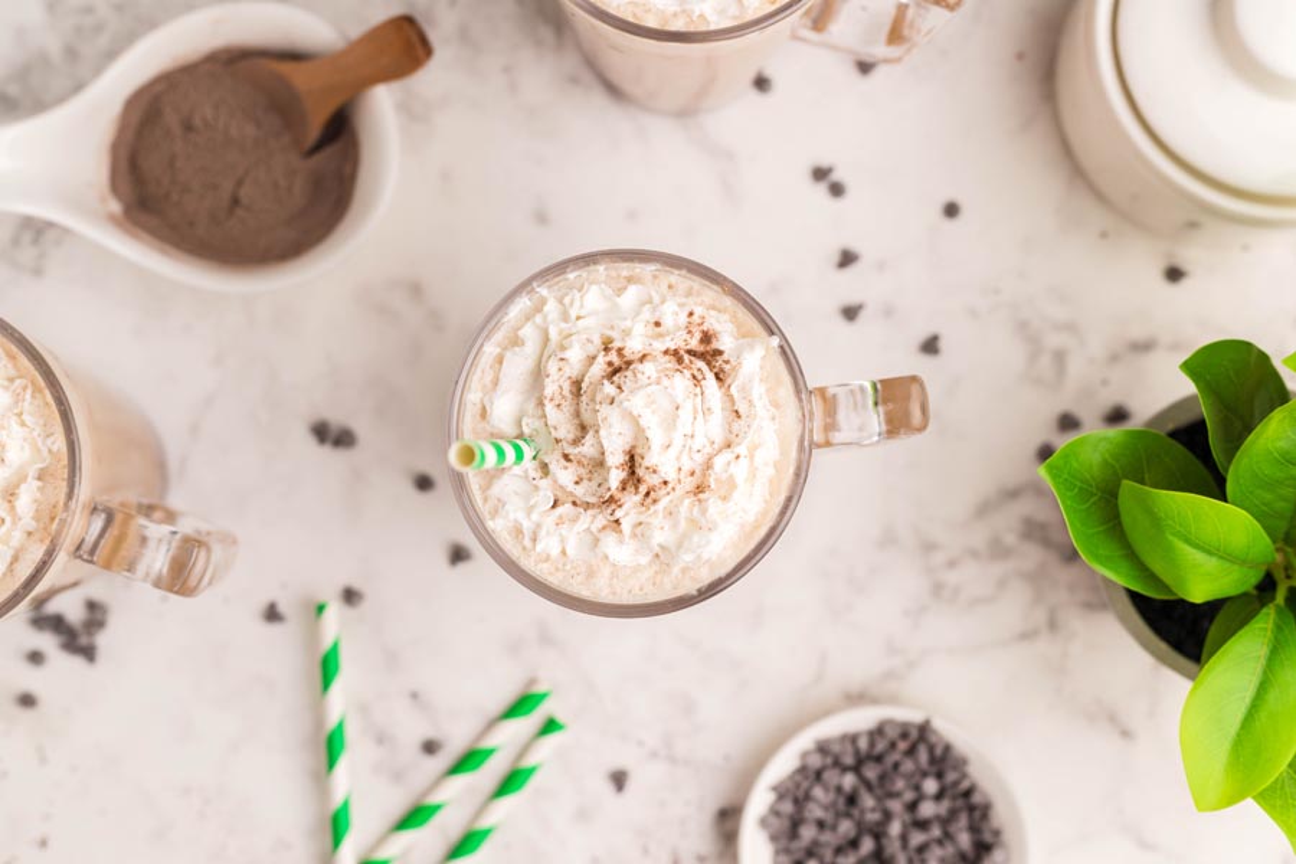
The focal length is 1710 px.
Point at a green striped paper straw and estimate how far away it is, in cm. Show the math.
Location: (491, 452)
Opposite edges: (450, 457), (539, 450)
Span in the image = sqrt((539 - 450)^2 + (457 - 450)^2) = 89 px
Physical span: about 2.0 cm
Depth = focal length * physical span / span in the image = 1710 * 2.0 / 89 = 38.4 cm
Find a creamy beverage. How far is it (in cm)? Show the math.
Location: (634, 431)
Opposite edges: (608, 264), (657, 598)
Span in the image = sqrt((657 - 608)^2 + (598 - 264)^2) = 338 px
Physical span: about 8.3 cm
Depth = focal length * physical span / span in the image = 1710 * 8.3 / 338 = 42.0 cm
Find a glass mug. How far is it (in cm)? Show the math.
Location: (812, 426)
Opposite edges: (450, 474), (925, 401)
Span in the image = sqrt((925 - 450)^2 + (474 - 401)^2) = 481 px
Physical span: about 12.3 cm
Depth = focal length * physical span / span in the image = 1710 * 12.3 / 481 = 43.7 cm
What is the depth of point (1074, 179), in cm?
50.6
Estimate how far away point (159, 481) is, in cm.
49.7
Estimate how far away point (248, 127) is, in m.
0.483
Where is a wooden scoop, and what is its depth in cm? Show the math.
Location: (337, 75)
Opposite edges: (274, 102), (426, 38)
Span in the image = sqrt((426 - 274)^2 + (102 - 38)^2) = 165 px
Physical span: about 4.5 cm
Depth = focal length * physical span / span in the image = 1710 * 4.5 / 165 = 46.6 cm
